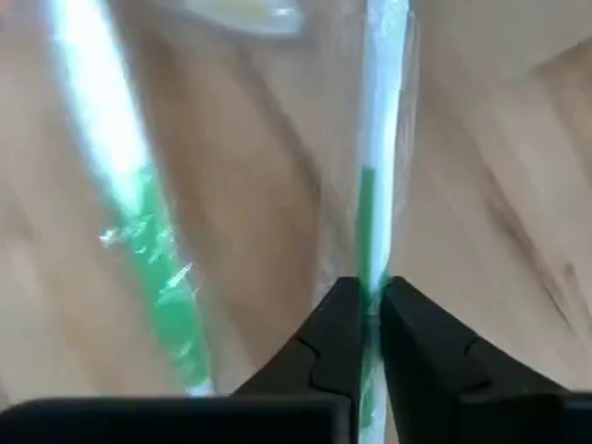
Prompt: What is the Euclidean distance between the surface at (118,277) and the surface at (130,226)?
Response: 1.9 cm

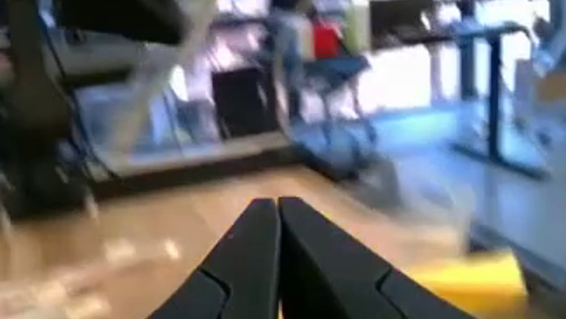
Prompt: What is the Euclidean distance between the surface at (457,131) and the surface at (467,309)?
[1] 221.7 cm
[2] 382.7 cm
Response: [2]

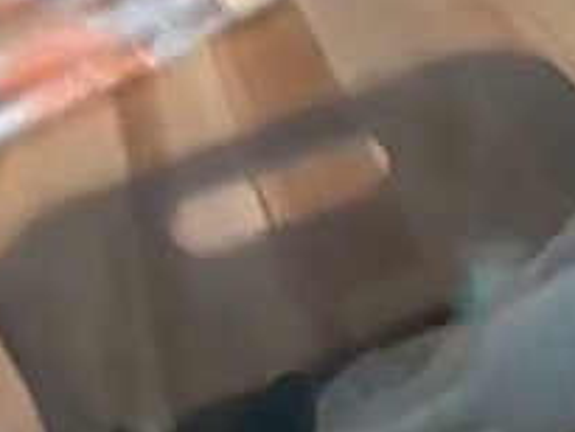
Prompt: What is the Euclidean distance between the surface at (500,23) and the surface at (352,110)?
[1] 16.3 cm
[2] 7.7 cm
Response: [1]

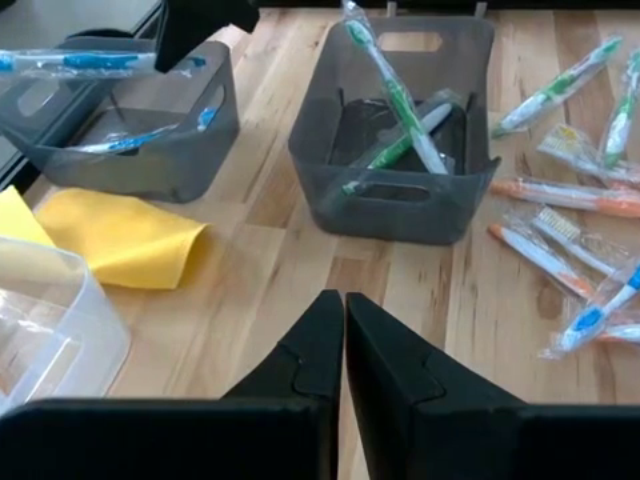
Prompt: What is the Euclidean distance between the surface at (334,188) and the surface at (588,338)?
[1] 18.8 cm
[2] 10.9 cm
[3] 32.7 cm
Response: [1]

